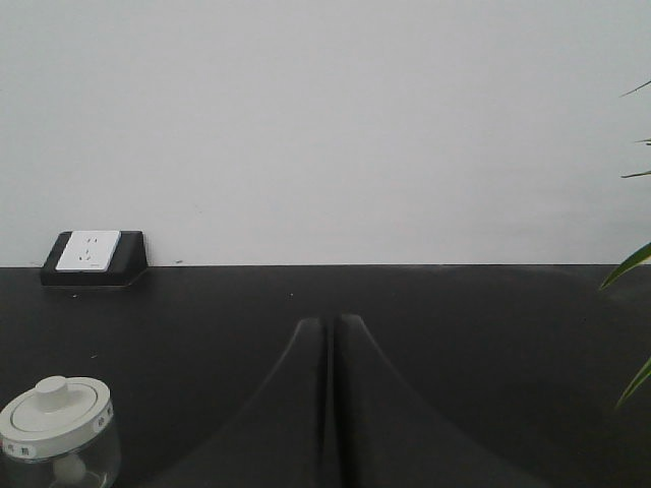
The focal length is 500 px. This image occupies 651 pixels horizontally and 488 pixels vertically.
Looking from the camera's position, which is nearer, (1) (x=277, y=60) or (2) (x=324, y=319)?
(2) (x=324, y=319)

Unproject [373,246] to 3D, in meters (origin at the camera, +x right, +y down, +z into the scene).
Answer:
(0.087, 0.035, 0.891)

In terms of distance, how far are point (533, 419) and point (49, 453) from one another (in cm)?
42.6

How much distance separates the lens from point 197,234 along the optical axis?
0.899m

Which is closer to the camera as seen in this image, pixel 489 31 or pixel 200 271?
pixel 489 31

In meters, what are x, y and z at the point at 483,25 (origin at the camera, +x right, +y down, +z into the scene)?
(0.241, -0.306, 0.769)

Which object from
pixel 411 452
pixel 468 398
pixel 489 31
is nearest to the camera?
pixel 411 452

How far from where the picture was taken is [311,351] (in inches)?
4.00

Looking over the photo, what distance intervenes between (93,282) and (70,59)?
1.183ft

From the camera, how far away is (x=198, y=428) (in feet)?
1.618

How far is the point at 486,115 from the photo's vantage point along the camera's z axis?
0.813m

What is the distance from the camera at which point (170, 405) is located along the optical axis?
53.2 cm

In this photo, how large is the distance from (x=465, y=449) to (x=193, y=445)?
0.461 metres

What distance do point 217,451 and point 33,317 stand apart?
2.573 feet

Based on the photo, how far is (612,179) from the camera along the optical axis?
0.845 metres

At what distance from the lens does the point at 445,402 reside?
0.524m

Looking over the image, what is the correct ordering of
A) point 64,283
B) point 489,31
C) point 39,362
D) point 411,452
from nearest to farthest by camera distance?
1. point 411,452
2. point 39,362
3. point 489,31
4. point 64,283

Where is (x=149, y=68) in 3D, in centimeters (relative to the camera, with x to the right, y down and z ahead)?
(-28.1, -25.4, 80.9)

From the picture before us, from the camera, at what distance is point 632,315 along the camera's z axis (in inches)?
27.75

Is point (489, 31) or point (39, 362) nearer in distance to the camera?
point (39, 362)

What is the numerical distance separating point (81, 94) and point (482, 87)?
0.647 metres

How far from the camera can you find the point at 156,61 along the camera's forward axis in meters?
0.805

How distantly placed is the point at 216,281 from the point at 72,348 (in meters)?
0.246
